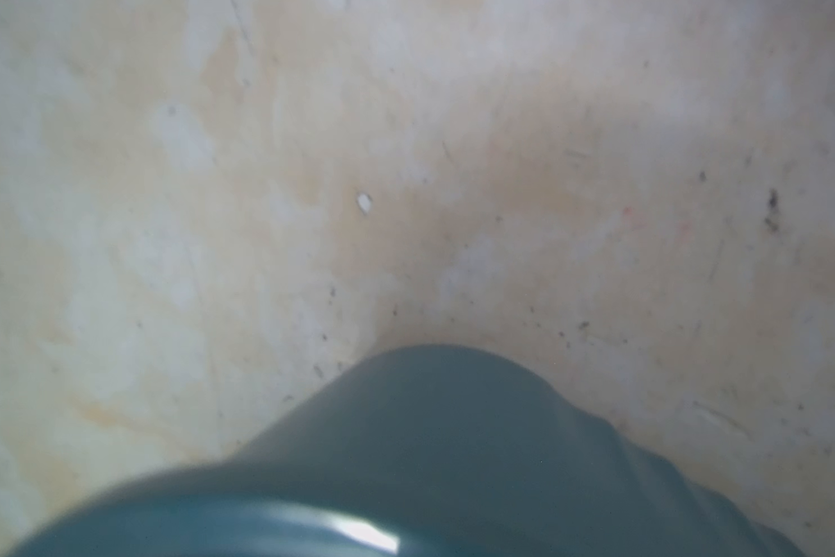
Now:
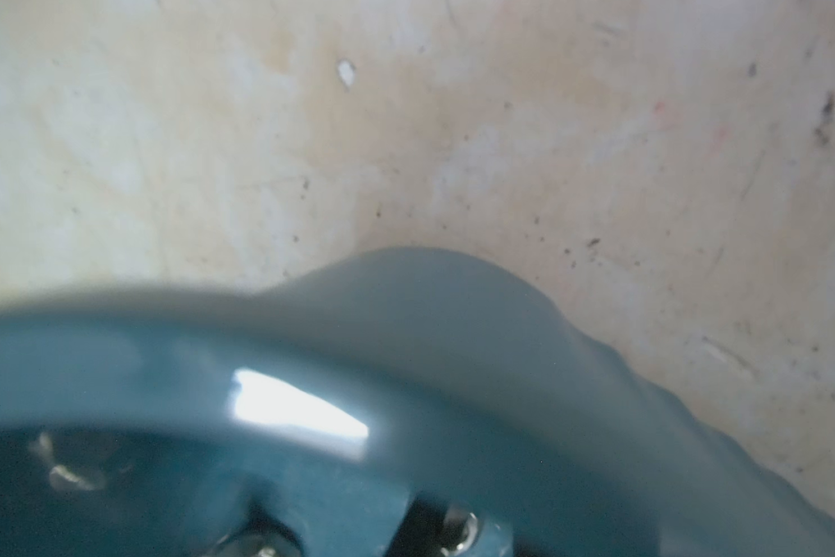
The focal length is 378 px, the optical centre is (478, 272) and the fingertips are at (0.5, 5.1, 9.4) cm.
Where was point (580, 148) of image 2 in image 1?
[563, 248]
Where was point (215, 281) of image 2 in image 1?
[256, 377]
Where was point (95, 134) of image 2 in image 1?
[159, 263]
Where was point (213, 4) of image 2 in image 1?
[257, 158]
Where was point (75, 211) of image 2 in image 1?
[139, 325]
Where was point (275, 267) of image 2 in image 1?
[307, 363]
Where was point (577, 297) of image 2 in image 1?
[574, 374]
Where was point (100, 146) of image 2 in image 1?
[162, 273]
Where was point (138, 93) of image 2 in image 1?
[195, 229]
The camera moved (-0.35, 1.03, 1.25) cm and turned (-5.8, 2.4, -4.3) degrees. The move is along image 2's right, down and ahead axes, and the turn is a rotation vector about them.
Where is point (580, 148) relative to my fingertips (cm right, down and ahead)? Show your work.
In image 1: (563, 248)
Lens distortion: small, but non-square pixels can throw off triangulation
Estimated depth ≈ 7.5 cm
Right of the camera ≈ 2.0 cm
Down from the camera ≈ -2.3 cm
Offset = (right, down, depth) − fingertips = (2.0, -2.3, 7.5) − (0.5, 5.1, 9.4) = (1.5, -7.4, -1.9) cm
Between the fingers? no
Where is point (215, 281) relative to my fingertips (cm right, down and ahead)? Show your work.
In image 1: (256, 377)
Lens distortion: small, but non-square pixels can throw off triangulation
Estimated depth ≈ 9.5 cm
Right of the camera = (x − centre x) × depth / focal length = (215 − 478) × 9.5 / 378 = -6.6 cm
Down from the camera = (y − centre y) × depth / focal length = (281 − 272) × 9.5 / 378 = 0.2 cm
Offset = (right, down, depth) − fingertips = (-6.6, 0.2, 9.5) − (0.5, 5.1, 9.4) = (-7.1, -4.9, 0.1) cm
Between the fingers? no
